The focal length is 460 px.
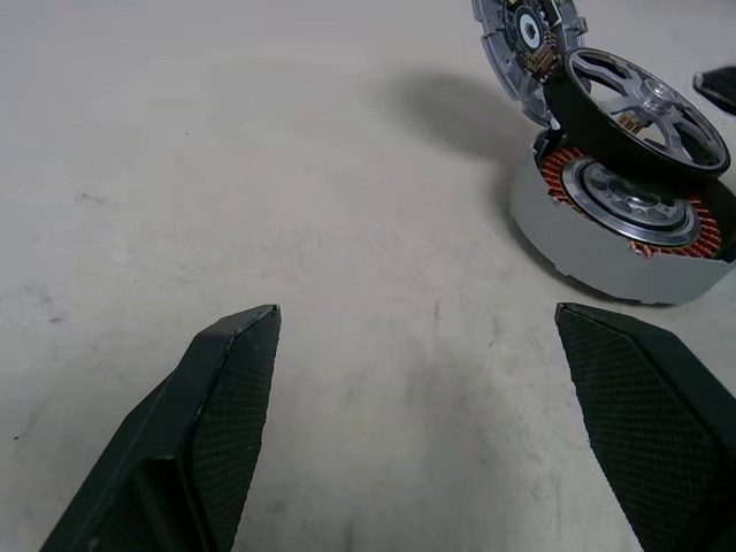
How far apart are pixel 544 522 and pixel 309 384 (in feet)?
0.24

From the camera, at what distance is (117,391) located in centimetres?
12.4

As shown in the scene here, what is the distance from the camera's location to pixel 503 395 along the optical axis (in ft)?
0.46

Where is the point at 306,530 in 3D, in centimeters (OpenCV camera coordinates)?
(-1.5, 6.1, 10.9)

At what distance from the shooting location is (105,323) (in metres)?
0.14

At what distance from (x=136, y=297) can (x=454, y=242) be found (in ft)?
0.39

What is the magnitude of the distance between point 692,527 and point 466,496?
65 mm

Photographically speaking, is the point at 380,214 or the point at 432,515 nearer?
the point at 432,515

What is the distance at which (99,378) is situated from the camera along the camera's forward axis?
0.411 feet

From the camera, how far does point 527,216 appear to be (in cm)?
18.5

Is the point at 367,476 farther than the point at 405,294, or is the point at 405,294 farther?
the point at 405,294

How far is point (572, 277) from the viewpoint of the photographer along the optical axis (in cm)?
18.4

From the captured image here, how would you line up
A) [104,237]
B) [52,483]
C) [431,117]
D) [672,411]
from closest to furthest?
[672,411] → [52,483] → [104,237] → [431,117]

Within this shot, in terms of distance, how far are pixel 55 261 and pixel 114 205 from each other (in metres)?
0.03

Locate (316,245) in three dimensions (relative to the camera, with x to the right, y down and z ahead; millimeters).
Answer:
(-19, -13, 171)

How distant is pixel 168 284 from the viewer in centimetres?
14.9

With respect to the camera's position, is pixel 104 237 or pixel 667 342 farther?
pixel 104 237

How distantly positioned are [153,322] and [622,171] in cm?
17.9

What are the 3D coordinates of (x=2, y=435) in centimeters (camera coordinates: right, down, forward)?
(-9.2, 3.9, 11.2)

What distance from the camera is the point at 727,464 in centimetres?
5.6

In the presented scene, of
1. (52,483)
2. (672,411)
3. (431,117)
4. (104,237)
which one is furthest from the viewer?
(431,117)

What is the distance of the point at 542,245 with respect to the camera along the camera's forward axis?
0.18 meters

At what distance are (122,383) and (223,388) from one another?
74mm
